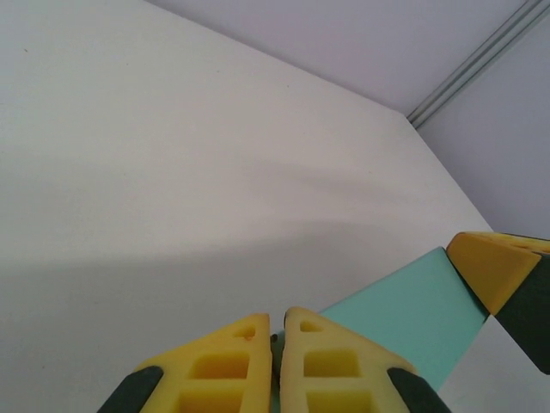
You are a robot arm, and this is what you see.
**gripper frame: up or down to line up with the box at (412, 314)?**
Down

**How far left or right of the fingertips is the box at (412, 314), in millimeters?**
54 mm right

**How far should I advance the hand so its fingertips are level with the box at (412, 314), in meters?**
Roughly 0.035 m

